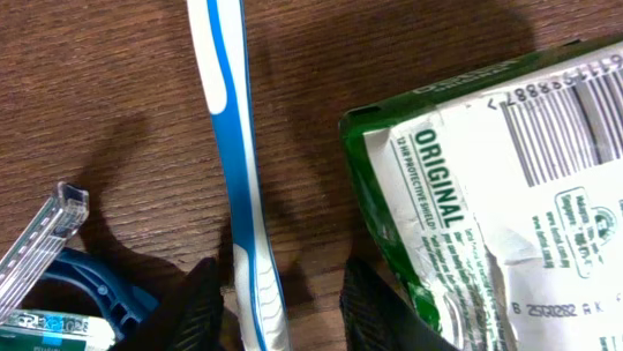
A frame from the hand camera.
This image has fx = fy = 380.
> How long is a straight line from the fingertips to the toothbrush? Measure in inches.
about 0.4 inches
